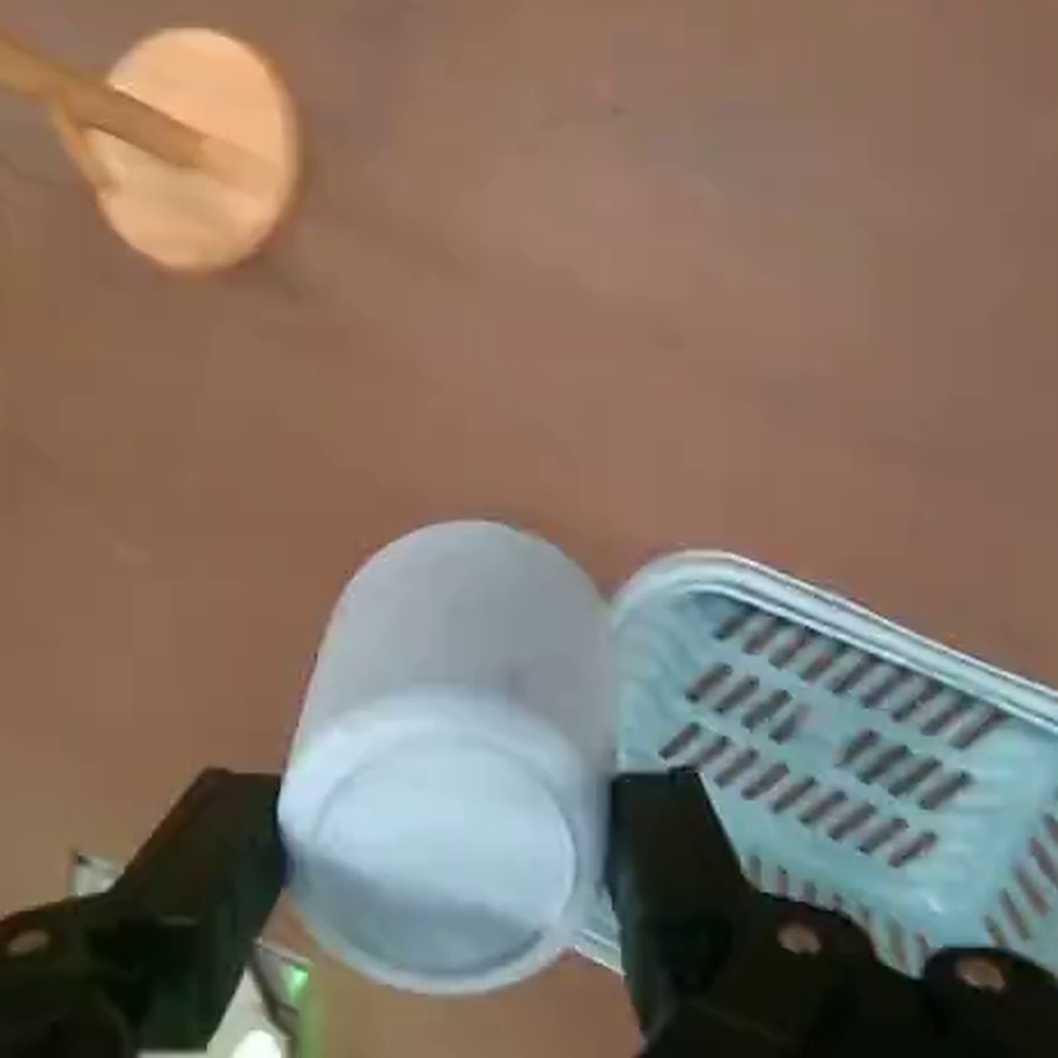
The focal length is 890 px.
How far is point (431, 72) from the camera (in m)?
0.534
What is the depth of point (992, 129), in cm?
46.4
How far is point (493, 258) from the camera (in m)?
0.538
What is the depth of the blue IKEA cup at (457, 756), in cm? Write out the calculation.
Actual span ≈ 4.6 cm
Opposite edges: (292, 744), (609, 768)
Apparent span = √((609 - 292)² + (768 - 744)²) = 318 px
Depth = focal length · actual span / apparent span = 890 · 4.6 / 318 = 12.9 cm
